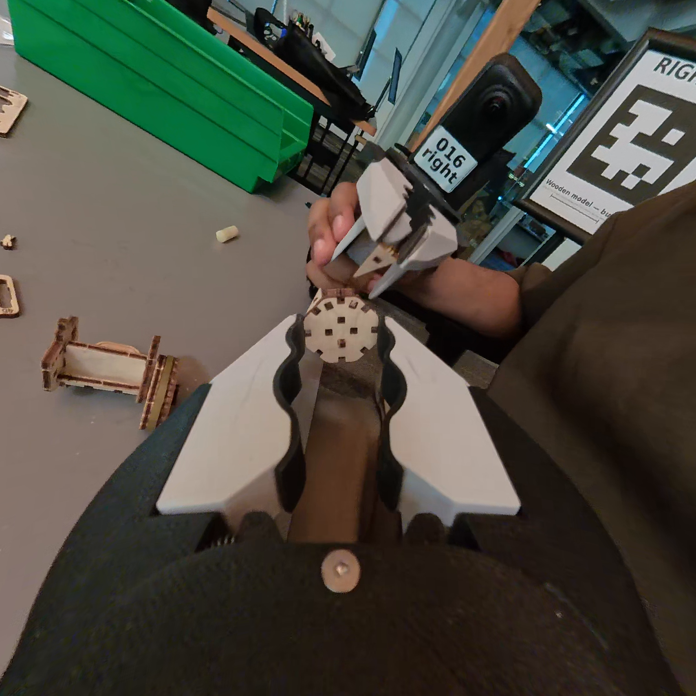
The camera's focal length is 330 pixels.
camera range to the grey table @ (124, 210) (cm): 26
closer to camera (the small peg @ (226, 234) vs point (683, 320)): point (683, 320)
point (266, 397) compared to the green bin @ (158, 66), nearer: point (266, 397)
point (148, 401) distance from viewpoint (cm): 13
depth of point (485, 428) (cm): 8
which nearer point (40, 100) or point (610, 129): point (40, 100)
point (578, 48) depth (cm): 396
